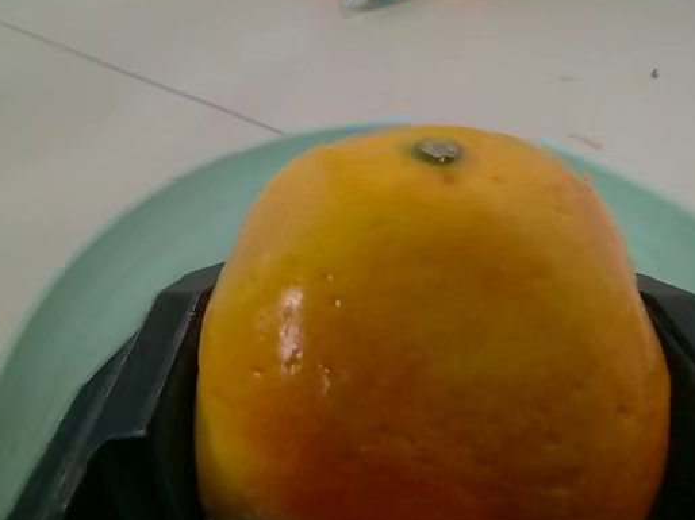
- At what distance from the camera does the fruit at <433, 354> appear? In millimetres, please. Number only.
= 57
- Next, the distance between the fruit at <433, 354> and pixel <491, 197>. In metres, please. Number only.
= 0.02
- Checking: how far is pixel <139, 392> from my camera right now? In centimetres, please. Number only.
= 6
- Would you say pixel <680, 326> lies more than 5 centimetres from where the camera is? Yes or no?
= yes
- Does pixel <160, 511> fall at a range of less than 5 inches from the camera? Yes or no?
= yes
